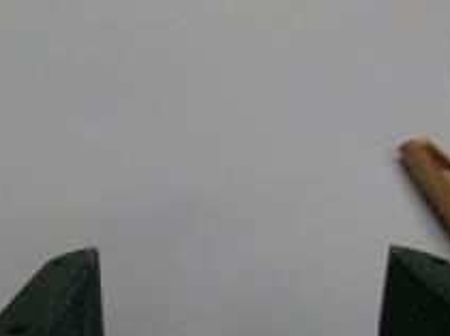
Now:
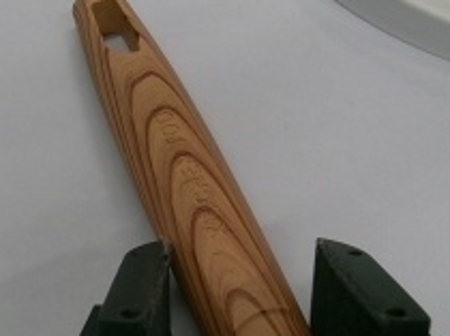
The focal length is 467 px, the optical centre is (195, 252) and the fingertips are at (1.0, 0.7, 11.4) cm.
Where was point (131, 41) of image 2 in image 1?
out of view
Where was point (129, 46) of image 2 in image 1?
out of view
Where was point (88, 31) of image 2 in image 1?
[420, 158]
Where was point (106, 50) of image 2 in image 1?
[438, 169]
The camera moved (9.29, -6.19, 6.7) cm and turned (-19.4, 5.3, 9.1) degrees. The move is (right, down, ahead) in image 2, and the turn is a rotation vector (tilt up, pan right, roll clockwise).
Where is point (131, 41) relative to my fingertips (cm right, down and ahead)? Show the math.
In image 1: out of view, so can't triangulate
Depth by eye ≈ 12.8 cm
Right of the camera = (x - centre x) × depth / focal length = (131 - 195) × 12.8 / 467 = -1.8 cm
Down from the camera = (y - centre y) × depth / focal length = (41 - 252) × 12.8 / 467 = -5.8 cm
Offset = (right, down, depth) - fingertips = (-1.8, -5.8, 12.8) - (1.0, 0.7, 11.4) = (-2.8, -6.5, 1.4) cm
Would closing now pinch that exact spot? no
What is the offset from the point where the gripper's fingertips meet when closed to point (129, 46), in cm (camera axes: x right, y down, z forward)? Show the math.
In image 1: out of view, so can't triangulate
Depth by eye ≈ 12.9 cm
Right of the camera = (x - centre x) × depth / focal length = (129 - 195) × 12.9 / 467 = -1.8 cm
Down from the camera = (y - centre y) × depth / focal length = (46 - 252) × 12.9 / 467 = -5.7 cm
Offset = (right, down, depth) - fingertips = (-1.8, -5.7, 12.9) - (1.0, 0.7, 11.4) = (-2.8, -6.4, 1.5) cm
Would closing now pinch that exact spot? no
